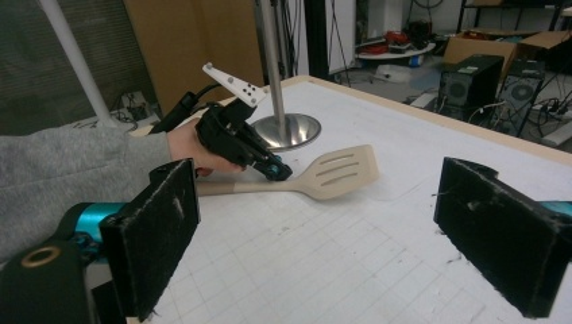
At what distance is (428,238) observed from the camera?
30.5 centimetres

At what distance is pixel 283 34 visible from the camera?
1575 millimetres

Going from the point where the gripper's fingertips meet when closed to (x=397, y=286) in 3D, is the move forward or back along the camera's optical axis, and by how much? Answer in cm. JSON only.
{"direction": "forward", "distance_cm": 15.3}

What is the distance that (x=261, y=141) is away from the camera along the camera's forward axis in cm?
41.2

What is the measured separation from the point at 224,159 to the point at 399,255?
0.758 feet

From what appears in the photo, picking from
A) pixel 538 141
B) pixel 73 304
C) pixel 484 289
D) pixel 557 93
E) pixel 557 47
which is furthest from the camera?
pixel 557 47

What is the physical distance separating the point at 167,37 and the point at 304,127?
5.305ft

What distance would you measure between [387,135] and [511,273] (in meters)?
0.448

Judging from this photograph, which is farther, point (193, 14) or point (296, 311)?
point (193, 14)

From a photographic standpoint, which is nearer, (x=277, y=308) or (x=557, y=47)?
(x=277, y=308)

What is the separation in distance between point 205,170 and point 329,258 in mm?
205

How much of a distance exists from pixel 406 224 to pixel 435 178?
9.9 centimetres

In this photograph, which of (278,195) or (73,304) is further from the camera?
(278,195)

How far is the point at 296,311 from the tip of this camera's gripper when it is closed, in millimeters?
191

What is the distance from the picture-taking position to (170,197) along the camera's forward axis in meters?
0.077

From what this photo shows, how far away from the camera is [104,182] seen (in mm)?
320

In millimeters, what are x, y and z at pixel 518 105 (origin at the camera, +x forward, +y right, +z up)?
(1445, 1156, 276)

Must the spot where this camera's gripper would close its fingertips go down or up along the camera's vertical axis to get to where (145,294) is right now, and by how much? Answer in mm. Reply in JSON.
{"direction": "down", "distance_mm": 23}

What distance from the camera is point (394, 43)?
2980 mm

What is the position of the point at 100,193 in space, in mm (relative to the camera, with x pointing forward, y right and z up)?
(318, -203, -35)

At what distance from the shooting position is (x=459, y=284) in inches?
10.23

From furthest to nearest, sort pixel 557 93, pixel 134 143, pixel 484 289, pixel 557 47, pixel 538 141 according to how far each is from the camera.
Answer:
1. pixel 557 47
2. pixel 557 93
3. pixel 538 141
4. pixel 134 143
5. pixel 484 289

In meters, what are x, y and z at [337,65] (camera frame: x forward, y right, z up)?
(2.138, 0.379, 0.700)

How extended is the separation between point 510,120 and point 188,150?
1.712m

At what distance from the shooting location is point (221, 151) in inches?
14.39

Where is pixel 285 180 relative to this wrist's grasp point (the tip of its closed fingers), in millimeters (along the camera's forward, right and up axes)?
(294, -10, -19)

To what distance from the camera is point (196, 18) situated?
5.934ft
